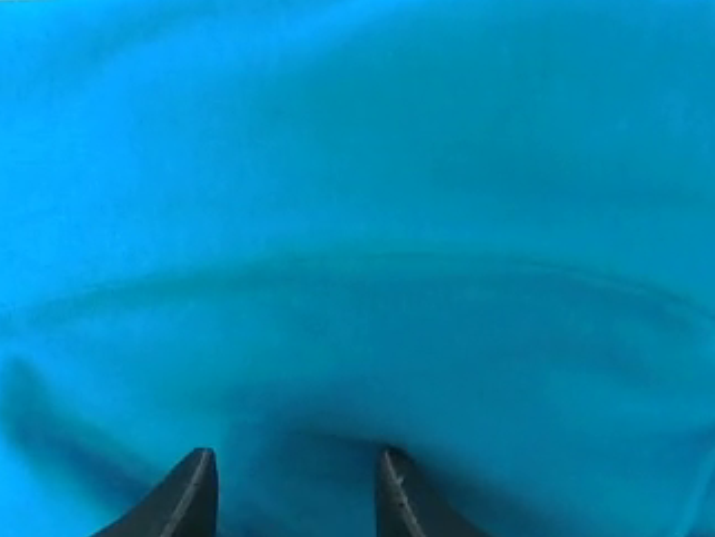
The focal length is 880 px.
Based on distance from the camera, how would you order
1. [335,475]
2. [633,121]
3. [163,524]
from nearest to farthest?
[163,524] < [633,121] < [335,475]

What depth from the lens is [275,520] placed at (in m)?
0.161

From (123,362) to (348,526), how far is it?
51mm

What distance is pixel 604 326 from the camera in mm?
142

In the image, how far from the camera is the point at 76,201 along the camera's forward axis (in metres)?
0.156

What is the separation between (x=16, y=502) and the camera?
16.7cm

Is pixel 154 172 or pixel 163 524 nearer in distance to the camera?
pixel 163 524

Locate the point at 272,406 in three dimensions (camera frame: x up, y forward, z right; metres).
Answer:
(-0.025, 0.155, -0.015)

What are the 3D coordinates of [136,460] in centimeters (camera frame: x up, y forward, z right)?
(-3.7, 16.4, -4.3)

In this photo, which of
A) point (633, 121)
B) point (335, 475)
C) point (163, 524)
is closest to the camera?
point (163, 524)

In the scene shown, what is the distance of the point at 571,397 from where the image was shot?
143 mm

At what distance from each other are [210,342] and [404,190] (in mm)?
43

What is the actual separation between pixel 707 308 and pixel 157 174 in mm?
92

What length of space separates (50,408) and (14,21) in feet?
0.233

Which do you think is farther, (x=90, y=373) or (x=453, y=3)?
(x=90, y=373)

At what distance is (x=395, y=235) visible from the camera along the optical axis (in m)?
0.146

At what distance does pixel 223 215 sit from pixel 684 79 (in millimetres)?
75

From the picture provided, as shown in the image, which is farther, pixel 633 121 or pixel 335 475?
pixel 335 475

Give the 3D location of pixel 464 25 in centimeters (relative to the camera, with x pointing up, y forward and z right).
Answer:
(3.7, 13.8, 1.6)

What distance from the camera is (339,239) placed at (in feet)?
0.482

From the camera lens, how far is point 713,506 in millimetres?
144

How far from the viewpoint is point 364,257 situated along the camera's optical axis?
14.7 cm
